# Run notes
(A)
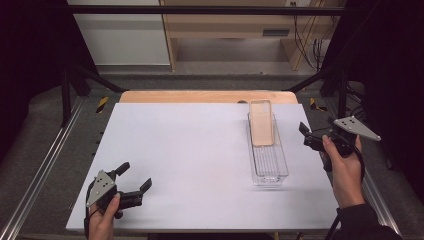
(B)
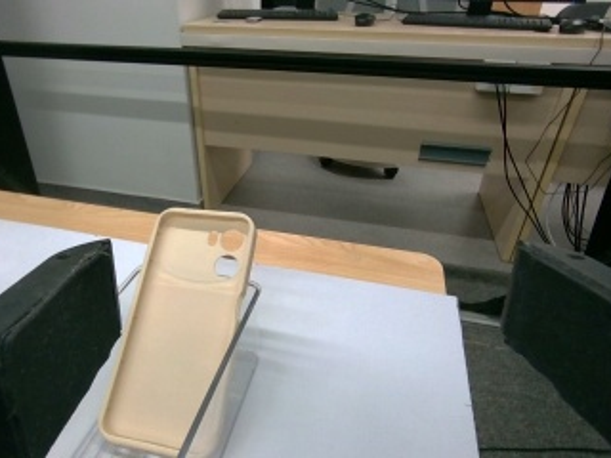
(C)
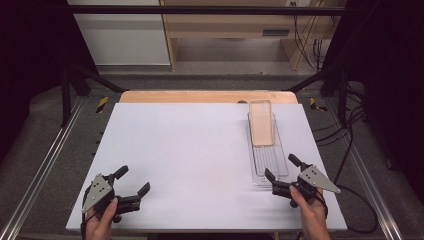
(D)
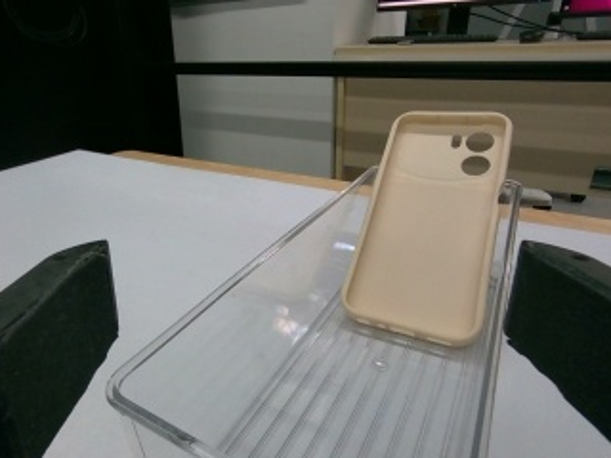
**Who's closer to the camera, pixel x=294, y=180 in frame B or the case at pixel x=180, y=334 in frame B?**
case at pixel x=180, y=334 in frame B

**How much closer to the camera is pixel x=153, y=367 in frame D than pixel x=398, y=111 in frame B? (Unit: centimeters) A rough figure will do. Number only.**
122

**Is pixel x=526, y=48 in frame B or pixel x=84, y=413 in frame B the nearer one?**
pixel x=84, y=413 in frame B

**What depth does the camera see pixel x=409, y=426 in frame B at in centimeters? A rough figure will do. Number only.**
29

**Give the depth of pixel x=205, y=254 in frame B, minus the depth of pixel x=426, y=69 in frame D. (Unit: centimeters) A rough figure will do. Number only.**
-75

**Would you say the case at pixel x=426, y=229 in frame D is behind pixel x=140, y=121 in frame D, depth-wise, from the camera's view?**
No.

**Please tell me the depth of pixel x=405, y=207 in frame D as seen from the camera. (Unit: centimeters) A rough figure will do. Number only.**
29

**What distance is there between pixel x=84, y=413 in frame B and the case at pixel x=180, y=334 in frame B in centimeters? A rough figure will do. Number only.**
9

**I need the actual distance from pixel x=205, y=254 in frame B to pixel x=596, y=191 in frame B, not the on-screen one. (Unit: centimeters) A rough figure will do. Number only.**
158

